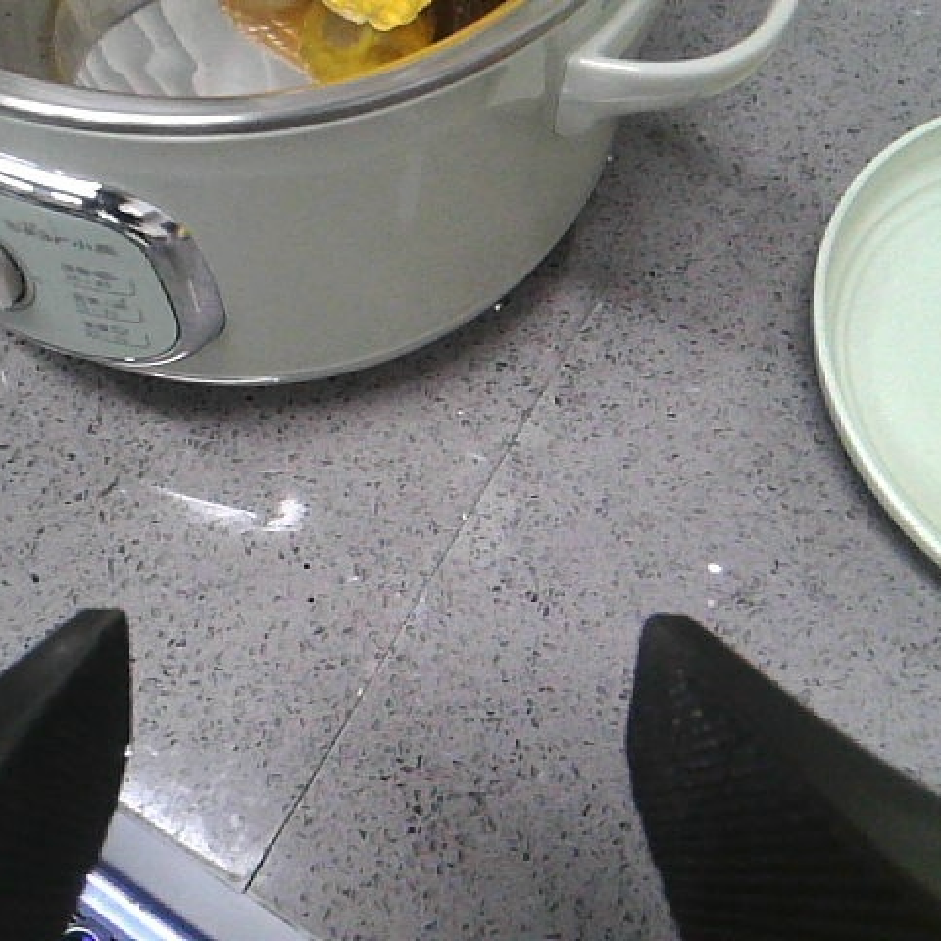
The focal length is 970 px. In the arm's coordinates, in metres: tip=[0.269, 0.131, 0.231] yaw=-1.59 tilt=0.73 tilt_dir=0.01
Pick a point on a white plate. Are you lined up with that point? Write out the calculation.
White plate: at (914, 289)
Spot straight below the gripper: (393, 754)
Gap right in the image ≈ 0.178 m
Gap up in the image ≈ 0.155 m
Image right, in the arm's axes = (cos(yaw), sin(yaw)) = (cos(-1.59), sin(-1.59)) = (-0.019, -1.000)
Image up, in the arm's axes = (-sin(yaw), cos(yaw)) = (1.000, -0.019)
Move = gap right * image right + gap up * image up = 0.178 * (-0.019, -1.000) + 0.155 * (1.000, -0.019) = (0.152, -0.181) m
Goal = tip + move = (0.269, 0.131) + (0.152, -0.181) = (0.421, -0.050) m
Distance to move = sqrt(0.152^2 + (-0.181)^2) = 0.236 m
Lined up (within 0.02 m)? 0.236 >= 0.02, so no
